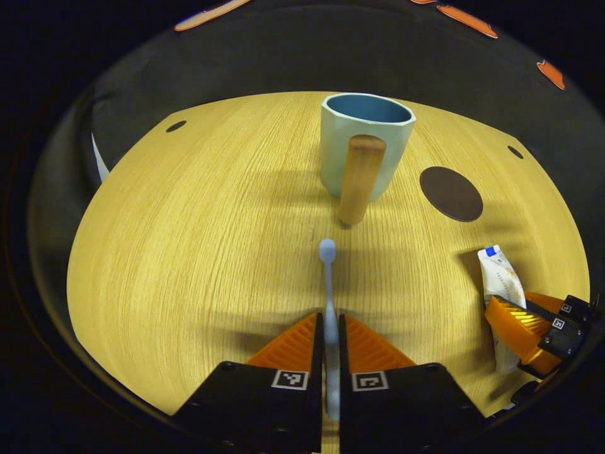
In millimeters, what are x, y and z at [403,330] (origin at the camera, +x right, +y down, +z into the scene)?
(76, 93, 125)

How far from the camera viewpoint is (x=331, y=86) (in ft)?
1.255

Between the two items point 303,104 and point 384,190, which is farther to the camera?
point 303,104

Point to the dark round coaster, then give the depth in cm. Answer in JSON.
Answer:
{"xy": [450, 193], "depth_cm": 18.5}

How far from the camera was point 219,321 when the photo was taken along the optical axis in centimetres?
14.3

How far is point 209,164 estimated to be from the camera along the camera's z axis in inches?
9.66

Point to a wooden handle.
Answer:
(360,179)

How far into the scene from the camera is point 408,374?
56 mm

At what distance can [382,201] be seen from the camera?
0.187 m

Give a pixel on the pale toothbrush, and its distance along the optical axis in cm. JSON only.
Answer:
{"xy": [327, 277], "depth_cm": 15.6}

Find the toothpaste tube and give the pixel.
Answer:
(500, 277)

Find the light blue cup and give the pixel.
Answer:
(364,144)

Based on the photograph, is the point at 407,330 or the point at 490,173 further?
the point at 490,173

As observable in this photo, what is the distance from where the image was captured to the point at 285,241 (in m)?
0.175

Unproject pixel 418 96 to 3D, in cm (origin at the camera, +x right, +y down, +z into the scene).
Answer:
(27.6, -39.0, 34.7)

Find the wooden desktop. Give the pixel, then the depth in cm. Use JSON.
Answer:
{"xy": [194, 239], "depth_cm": 18.5}

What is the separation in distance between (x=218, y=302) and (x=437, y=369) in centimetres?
16.4

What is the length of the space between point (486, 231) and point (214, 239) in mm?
293

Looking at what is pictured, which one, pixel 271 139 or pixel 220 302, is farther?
pixel 271 139

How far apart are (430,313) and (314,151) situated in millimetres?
237

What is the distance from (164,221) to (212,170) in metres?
0.095

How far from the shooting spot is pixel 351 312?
139 mm

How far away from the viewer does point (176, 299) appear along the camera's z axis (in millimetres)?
154
